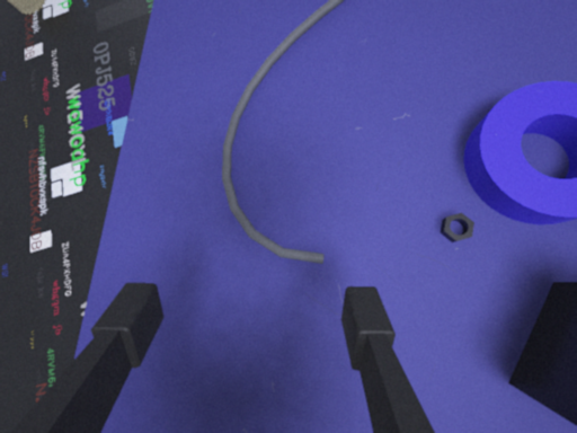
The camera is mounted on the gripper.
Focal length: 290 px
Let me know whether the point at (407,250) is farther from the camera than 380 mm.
Nope
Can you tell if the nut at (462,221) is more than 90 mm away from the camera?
Yep
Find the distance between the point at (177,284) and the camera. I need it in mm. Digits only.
169
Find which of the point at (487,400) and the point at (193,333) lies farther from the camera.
point at (193,333)
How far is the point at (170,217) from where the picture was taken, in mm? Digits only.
179
